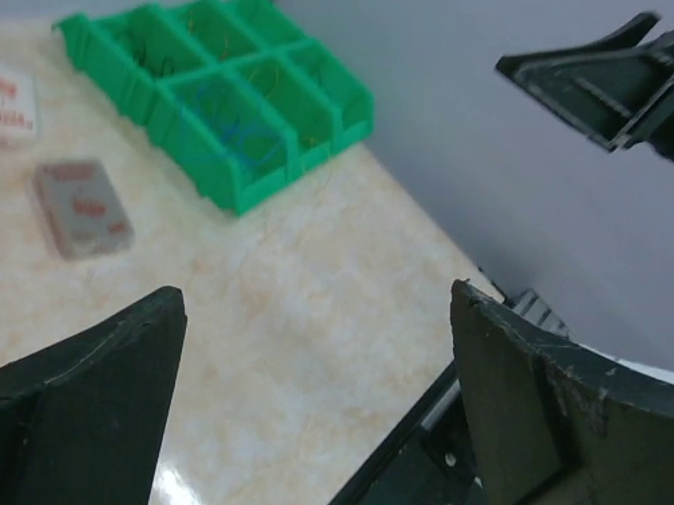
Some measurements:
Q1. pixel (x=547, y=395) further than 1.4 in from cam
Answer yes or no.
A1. Yes

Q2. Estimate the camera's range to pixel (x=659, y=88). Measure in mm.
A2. 341 mm

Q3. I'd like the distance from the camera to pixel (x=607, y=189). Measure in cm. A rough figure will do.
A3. 78 cm

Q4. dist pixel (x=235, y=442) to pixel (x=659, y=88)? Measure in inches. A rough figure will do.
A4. 17 in

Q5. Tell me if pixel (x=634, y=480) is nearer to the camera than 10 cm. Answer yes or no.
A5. Yes

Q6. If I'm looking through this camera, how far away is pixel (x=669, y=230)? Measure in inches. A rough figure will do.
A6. 30 in

